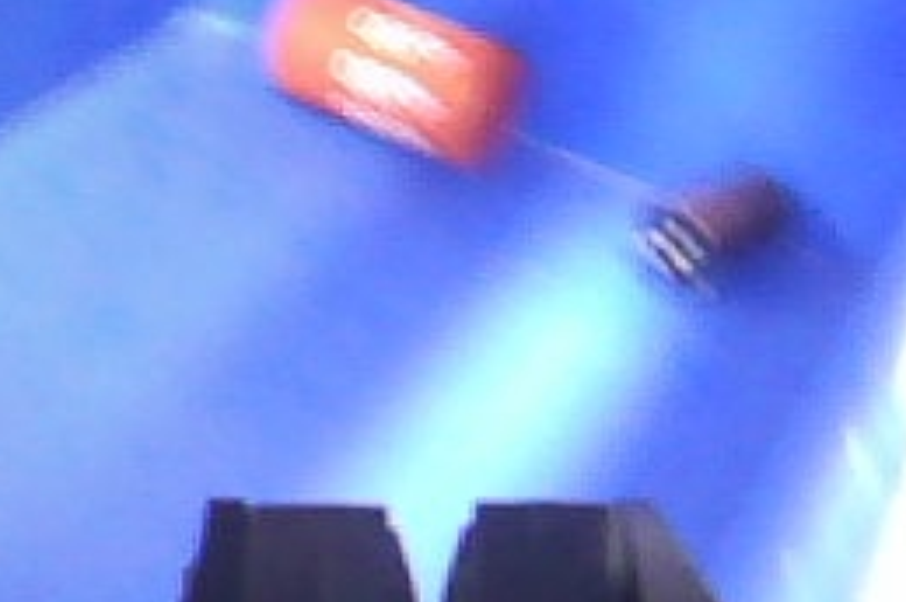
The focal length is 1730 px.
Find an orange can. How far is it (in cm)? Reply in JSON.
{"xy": [355, 50], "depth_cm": 60.0}
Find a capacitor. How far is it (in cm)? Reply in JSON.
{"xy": [722, 218], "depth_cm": 56.2}
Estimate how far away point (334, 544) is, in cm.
10.1
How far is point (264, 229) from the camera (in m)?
0.57
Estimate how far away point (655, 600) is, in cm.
9.6
